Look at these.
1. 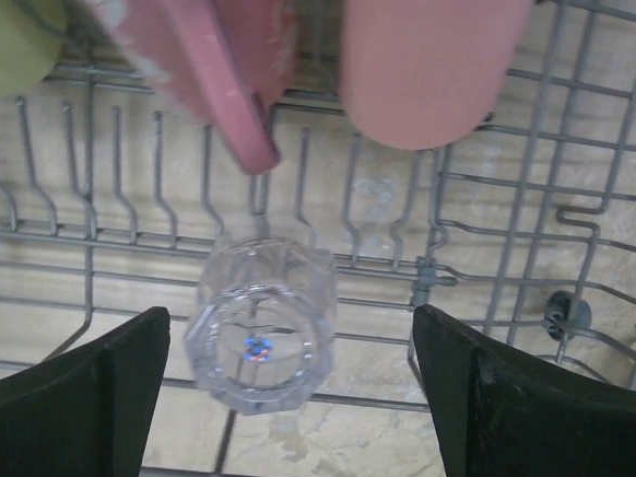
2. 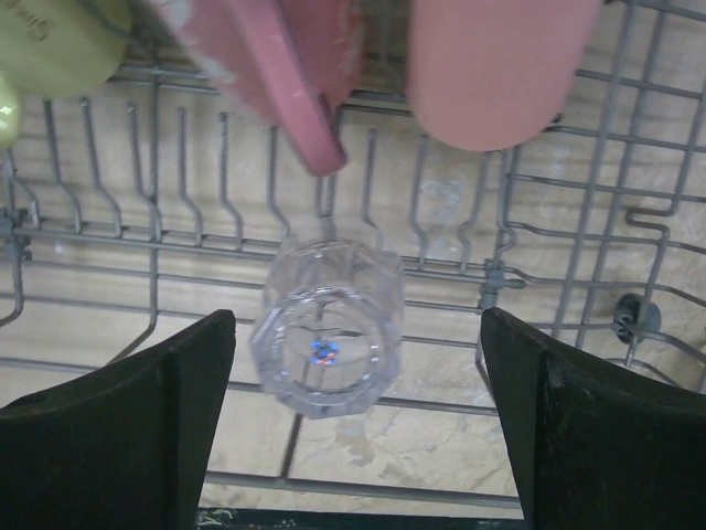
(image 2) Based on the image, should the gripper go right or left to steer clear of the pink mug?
Left.
